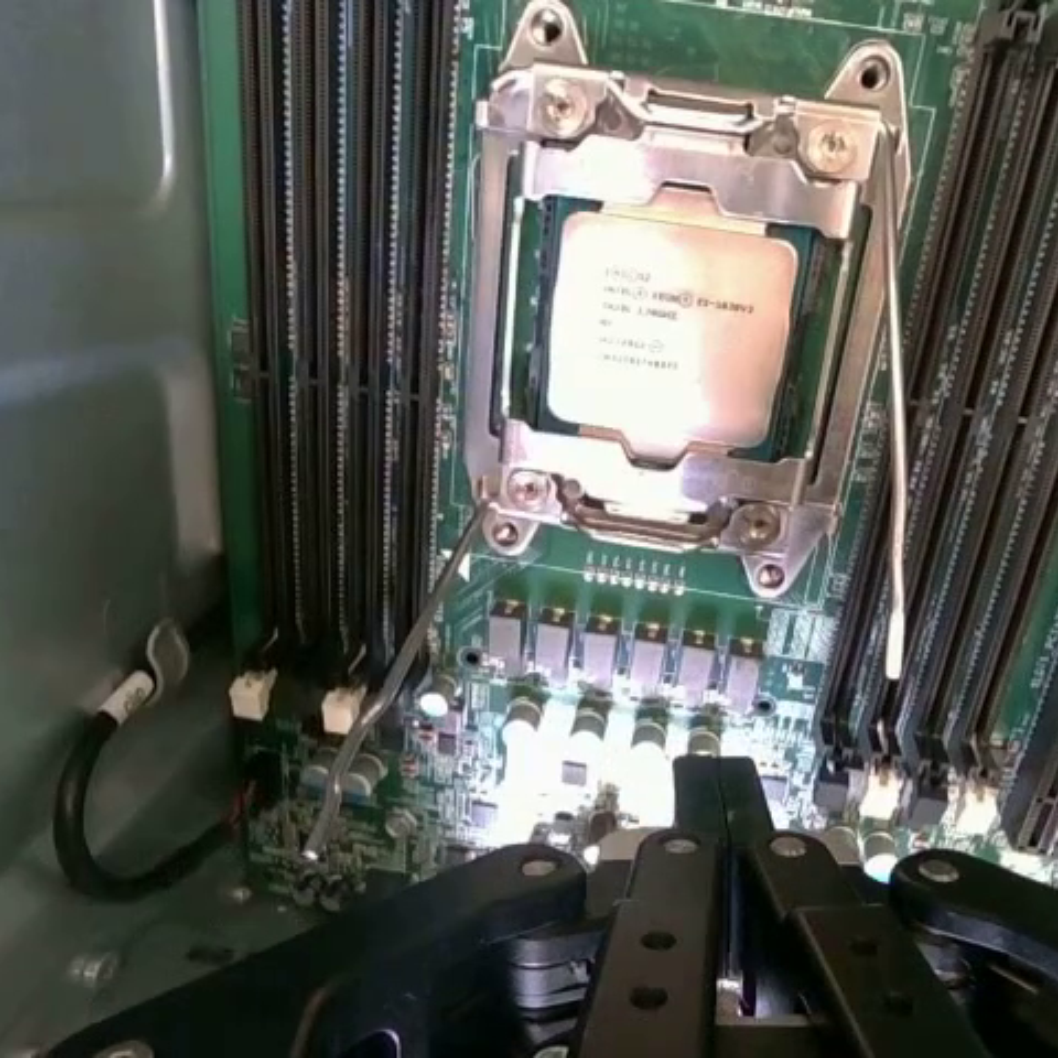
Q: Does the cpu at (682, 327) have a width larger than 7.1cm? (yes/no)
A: No.
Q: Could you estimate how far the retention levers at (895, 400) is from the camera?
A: 16.3cm.
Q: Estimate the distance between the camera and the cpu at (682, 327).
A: 15.8cm.
